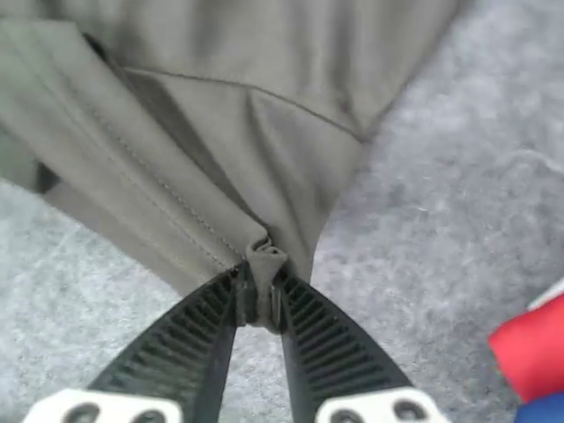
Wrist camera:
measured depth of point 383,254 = 17.5 cm.
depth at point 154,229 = 14.6 cm.
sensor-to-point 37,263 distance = 17.8 cm.
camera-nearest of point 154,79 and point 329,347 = Point 329,347.
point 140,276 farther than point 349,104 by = 3.5 cm.
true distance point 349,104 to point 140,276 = 11.7 cm.
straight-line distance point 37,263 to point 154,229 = 7.2 cm.
